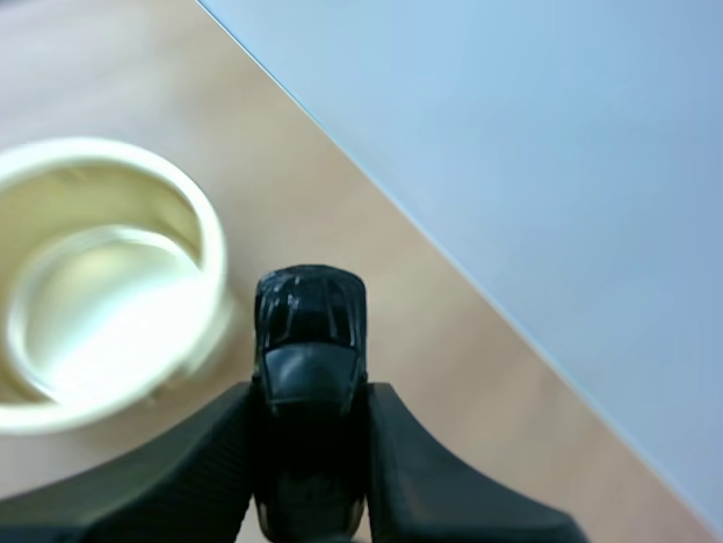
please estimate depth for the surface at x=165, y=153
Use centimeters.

37.3cm

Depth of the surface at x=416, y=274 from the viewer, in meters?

0.342m

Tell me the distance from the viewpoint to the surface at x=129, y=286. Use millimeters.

311mm

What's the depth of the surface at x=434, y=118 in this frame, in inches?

12.0in

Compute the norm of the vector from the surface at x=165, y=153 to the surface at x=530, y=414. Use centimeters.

34.6cm

